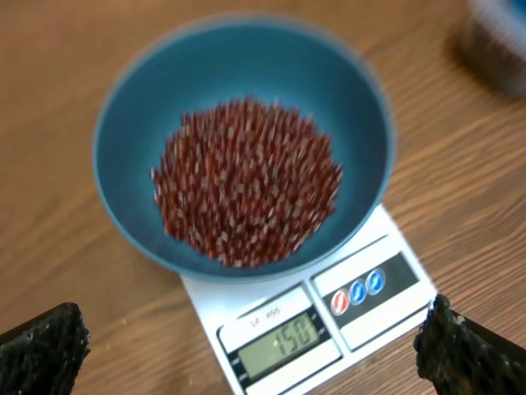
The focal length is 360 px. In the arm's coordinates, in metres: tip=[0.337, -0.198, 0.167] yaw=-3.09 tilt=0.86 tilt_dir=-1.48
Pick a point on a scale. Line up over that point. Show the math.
Scale: at (294, 325)
Spot straight below the gripper: (267, 341)
Gap right in the image ≈ 0.018 m
Gap up in the image ≈ 0.010 m
Image right, in the arm's axes = (cos(yaw), sin(yaw)) = (cos(-3.09), sin(-3.09)) = (-0.999, -0.052)
Image up, in the arm's axes = (-sin(yaw), cos(yaw)) = (0.052, -0.999)
Move = gap right × image right + gap up × image up = 0.018 × (-0.999, -0.052) + 0.010 × (0.052, -0.999) = (-0.017, -0.011) m
Target = tip + move = (0.337, -0.198) + (-0.017, -0.011) = (0.320, -0.209) m
Length of the move = √((-0.017)² + (-0.011)²) = 0.02025 m
Lined up before the move (within 0.02 m)? 0.02025 ≥ 0.02, so no
